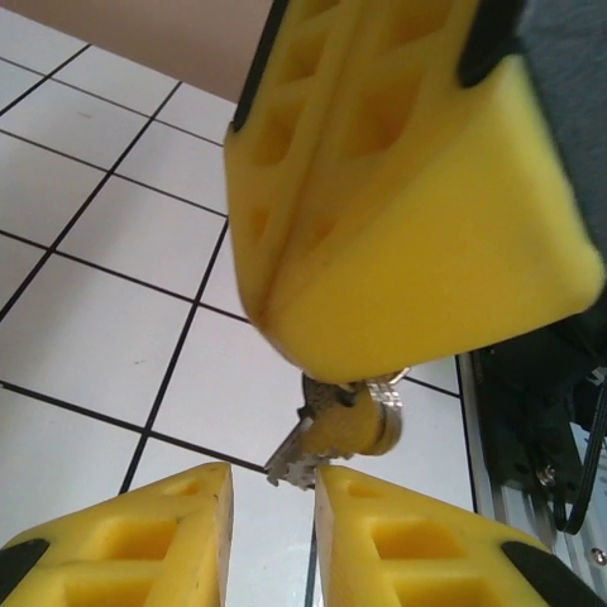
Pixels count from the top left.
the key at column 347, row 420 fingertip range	2.7 centimetres
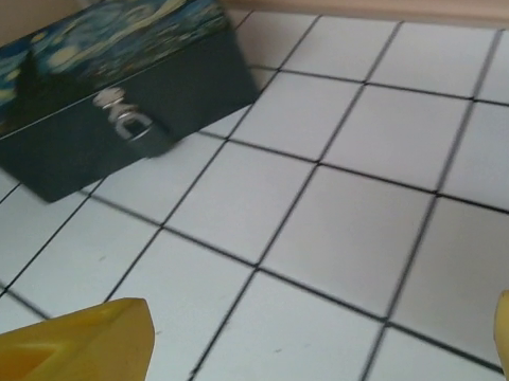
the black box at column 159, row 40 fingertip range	34.1 centimetres
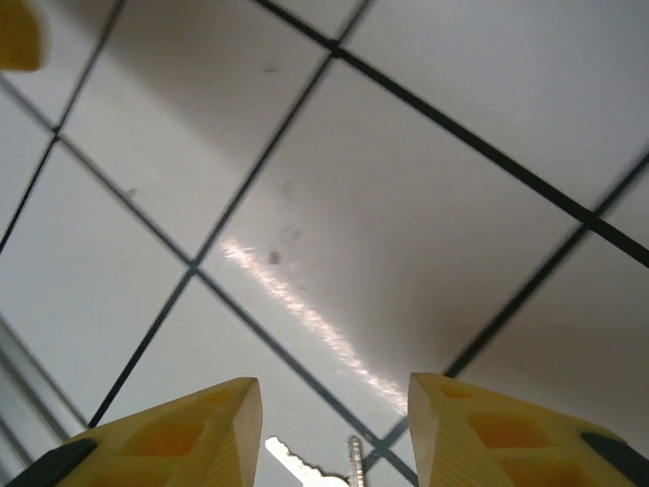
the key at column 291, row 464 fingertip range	7.8 centimetres
